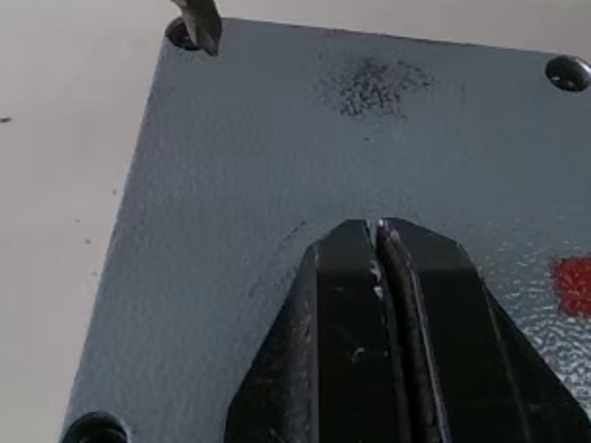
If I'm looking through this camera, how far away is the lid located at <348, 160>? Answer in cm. 11.6 cm
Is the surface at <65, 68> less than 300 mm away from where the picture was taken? yes
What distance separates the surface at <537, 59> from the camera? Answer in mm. 129 mm
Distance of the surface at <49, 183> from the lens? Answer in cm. 17.8 cm
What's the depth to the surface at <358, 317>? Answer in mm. 76 mm
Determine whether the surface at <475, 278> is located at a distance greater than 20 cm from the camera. no
